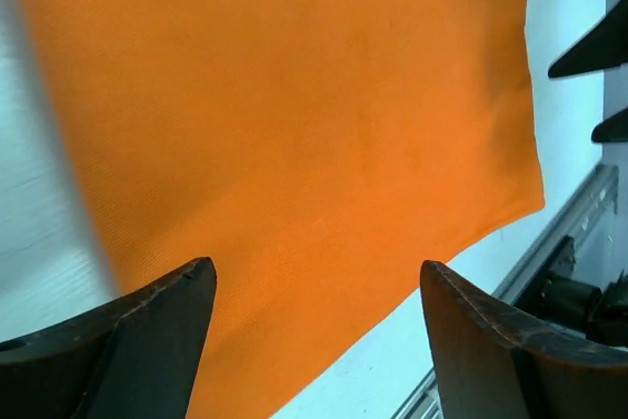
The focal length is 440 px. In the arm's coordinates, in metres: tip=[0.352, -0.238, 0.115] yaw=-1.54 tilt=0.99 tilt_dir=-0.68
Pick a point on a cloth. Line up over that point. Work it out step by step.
Cloth: at (301, 117)
Spot straight below the gripper: (198, 231)
Gap right in the image ≈ 0.061 m
Gap up in the image ≈ 0.055 m
Image right, in the arm's axes = (cos(yaw), sin(yaw)) = (cos(-1.54), sin(-1.54)) = (0.031, -1.000)
Image up, in the arm's axes = (-sin(yaw), cos(yaw)) = (1.000, 0.031)
Move = gap right × image right + gap up × image up = 0.061 × (0.031, -1.000) + 0.055 × (1.000, 0.031) = (0.057, -0.059) m
Target = tip + move = (0.352, -0.238) + (0.057, -0.059) = (0.409, -0.297) m
Length of the move = √(0.057² + (-0.059)²) = 0.082 m
Lined up already (within 0.02 m)? 0.082 ≥ 0.02, so no
